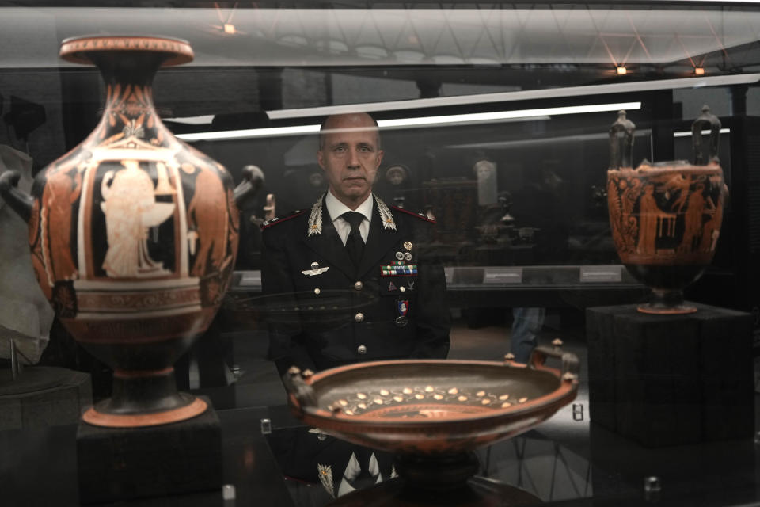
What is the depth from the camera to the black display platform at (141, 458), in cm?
176.7
